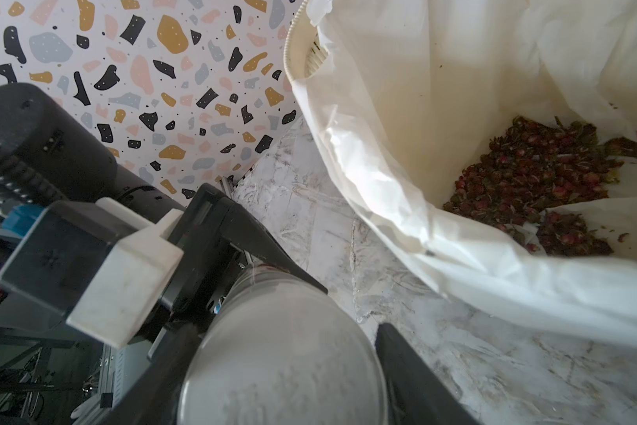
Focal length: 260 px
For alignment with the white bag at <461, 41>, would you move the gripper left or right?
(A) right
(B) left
A
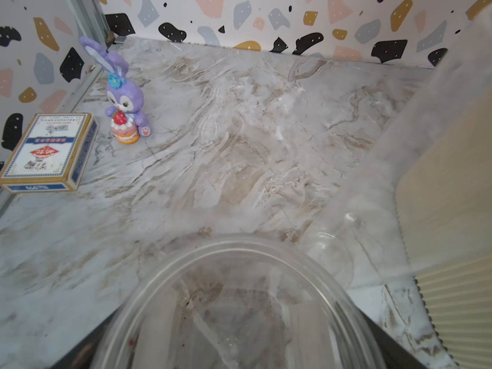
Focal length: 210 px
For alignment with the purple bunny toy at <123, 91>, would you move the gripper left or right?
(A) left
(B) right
A
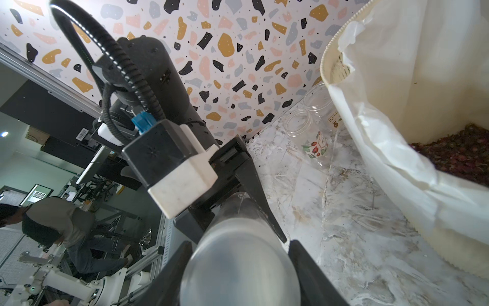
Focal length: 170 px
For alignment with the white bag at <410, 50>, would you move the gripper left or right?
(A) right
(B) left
A
